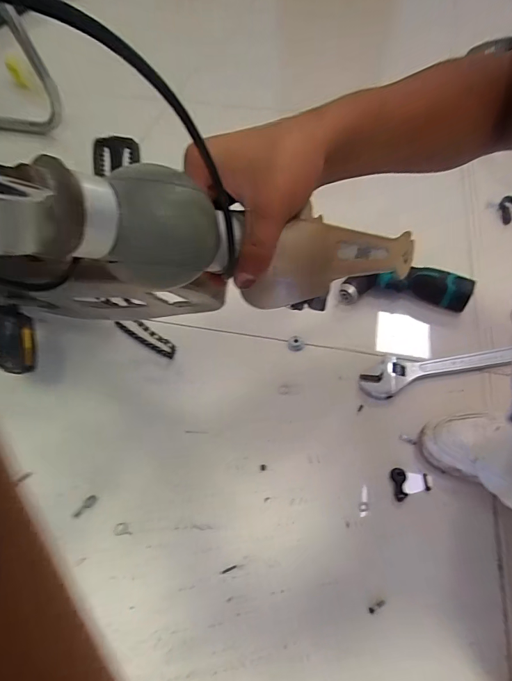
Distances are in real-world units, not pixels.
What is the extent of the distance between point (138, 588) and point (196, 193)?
17.81 inches

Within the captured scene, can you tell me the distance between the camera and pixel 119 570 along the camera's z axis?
467mm

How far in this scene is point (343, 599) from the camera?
1.412ft

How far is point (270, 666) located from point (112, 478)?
305 millimetres

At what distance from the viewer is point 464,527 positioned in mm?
465

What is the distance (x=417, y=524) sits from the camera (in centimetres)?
47.5

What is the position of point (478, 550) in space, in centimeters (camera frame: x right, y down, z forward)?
(27.4, 25.9, 44.7)

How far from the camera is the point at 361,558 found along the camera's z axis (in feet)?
1.499

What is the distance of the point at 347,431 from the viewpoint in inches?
22.34

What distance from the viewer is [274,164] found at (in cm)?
26.7

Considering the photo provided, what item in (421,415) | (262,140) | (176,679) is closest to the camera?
(262,140)

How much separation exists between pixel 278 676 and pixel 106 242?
460 millimetres

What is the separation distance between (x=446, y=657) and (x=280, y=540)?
0.715 feet

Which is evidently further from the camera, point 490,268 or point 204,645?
point 490,268

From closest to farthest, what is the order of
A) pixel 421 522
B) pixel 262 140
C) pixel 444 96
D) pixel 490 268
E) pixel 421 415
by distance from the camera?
1. pixel 262 140
2. pixel 444 96
3. pixel 421 522
4. pixel 421 415
5. pixel 490 268

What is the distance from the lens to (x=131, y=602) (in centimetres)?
44.6

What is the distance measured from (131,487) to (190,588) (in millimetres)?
156

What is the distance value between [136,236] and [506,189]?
923 mm

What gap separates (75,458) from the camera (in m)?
0.561

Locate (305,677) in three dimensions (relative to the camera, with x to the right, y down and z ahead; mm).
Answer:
(52, 361, 391)

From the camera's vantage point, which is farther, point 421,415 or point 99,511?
point 421,415

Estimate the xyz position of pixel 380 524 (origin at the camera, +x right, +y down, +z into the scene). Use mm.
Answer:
(160, 238, 481)

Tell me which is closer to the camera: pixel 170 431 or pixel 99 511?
pixel 99 511
